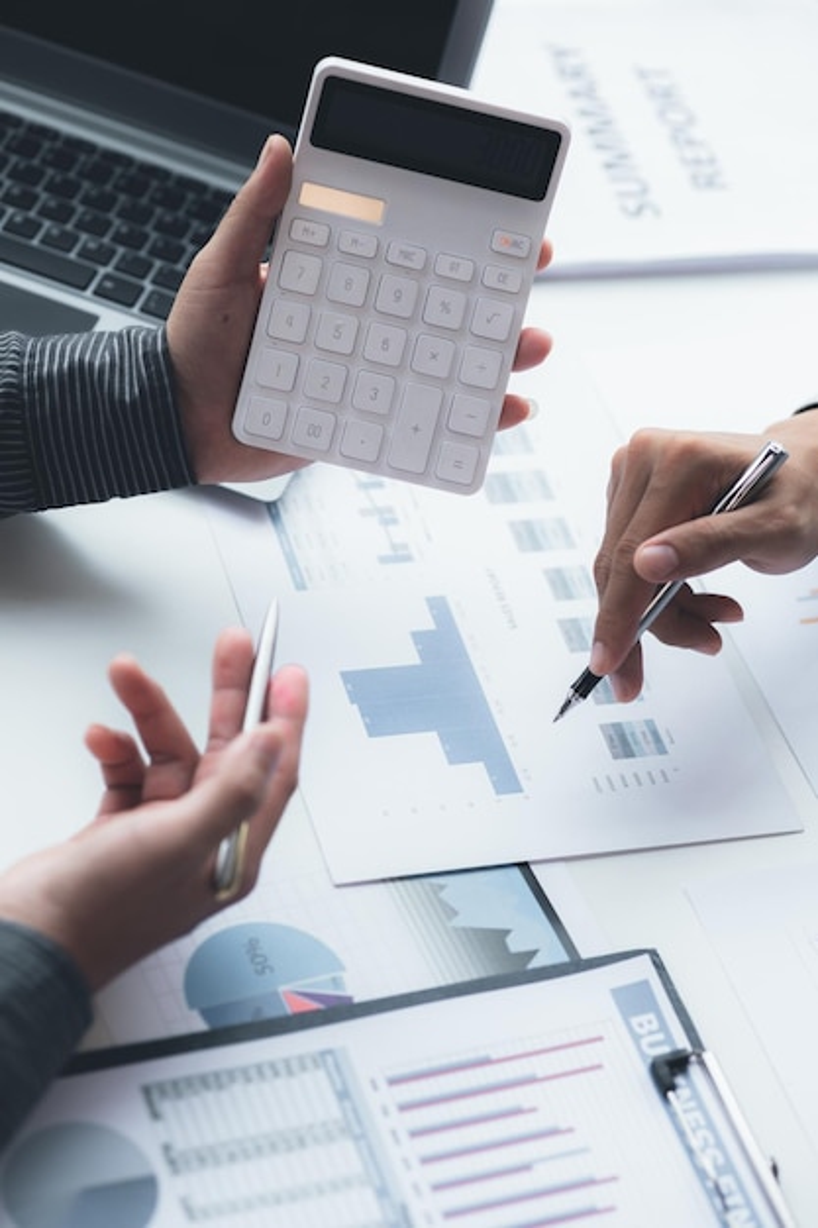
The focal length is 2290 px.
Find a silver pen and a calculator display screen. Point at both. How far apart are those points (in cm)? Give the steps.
Silver pen: pixel (250, 722), depth ≈ 87.8 cm
Calculator display screen: pixel (434, 138), depth ≈ 99.6 cm
Difference across the image ≈ 25.9 cm
Depth difference = 99.6 − 87.8 = 11.8 cm
Distance = √(difference across the image² + depth difference²) = √(25.9² + 11.8²) = 28.5 cm
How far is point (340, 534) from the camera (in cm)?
108.4
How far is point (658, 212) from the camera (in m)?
1.287
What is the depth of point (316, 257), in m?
1.006
